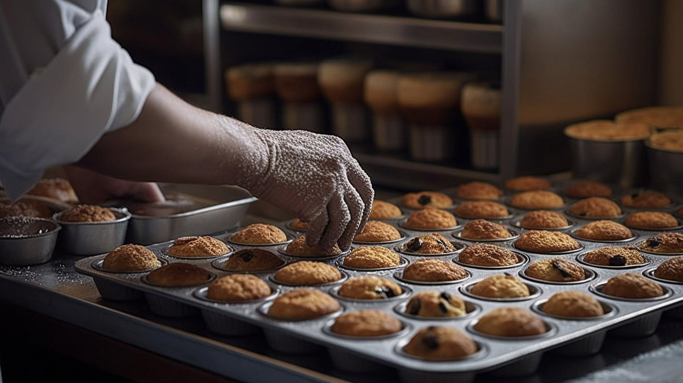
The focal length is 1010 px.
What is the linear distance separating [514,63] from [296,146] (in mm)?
994

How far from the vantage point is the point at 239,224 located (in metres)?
2.57

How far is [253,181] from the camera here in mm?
1865

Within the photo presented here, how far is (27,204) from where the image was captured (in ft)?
8.23

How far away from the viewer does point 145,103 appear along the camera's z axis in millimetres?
1676

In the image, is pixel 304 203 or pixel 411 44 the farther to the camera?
pixel 411 44

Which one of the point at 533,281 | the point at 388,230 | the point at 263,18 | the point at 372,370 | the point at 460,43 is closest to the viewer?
the point at 372,370

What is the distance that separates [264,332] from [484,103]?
137 cm

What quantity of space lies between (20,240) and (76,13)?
0.71m

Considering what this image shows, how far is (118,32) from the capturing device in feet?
13.9

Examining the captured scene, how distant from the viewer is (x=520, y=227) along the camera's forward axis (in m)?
2.36

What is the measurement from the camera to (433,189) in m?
3.02

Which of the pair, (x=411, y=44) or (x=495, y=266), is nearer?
(x=495, y=266)

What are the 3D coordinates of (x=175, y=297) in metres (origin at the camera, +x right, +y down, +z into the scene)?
(-0.29, 0.19, 1.78)

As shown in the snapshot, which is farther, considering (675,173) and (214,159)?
(675,173)

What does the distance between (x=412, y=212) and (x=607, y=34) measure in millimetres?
928

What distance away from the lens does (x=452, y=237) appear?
229cm

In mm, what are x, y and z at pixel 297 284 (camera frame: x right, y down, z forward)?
(-81, 172, 1869)

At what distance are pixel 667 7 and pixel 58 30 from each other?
7.16ft

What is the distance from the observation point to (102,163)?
67.1 inches

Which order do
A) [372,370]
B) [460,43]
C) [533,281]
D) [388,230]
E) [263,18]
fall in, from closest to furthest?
[372,370], [533,281], [388,230], [460,43], [263,18]

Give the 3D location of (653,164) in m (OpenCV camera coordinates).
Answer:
(0.83, -0.07, 2.69)

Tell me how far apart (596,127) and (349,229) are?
1158 mm
